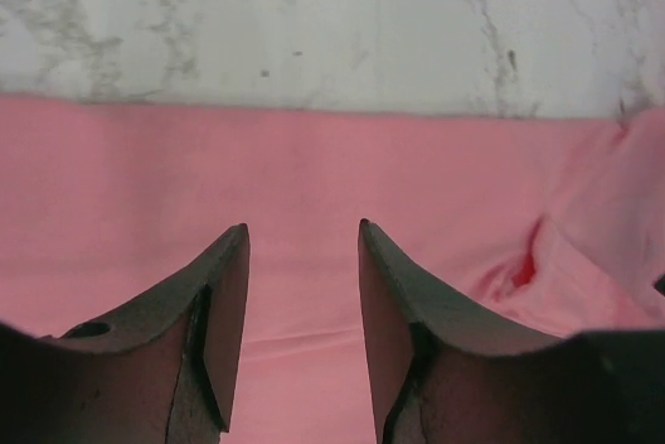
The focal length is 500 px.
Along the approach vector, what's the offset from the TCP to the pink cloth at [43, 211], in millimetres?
41 millimetres ahead.
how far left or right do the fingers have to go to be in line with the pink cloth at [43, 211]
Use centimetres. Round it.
11 centimetres left.
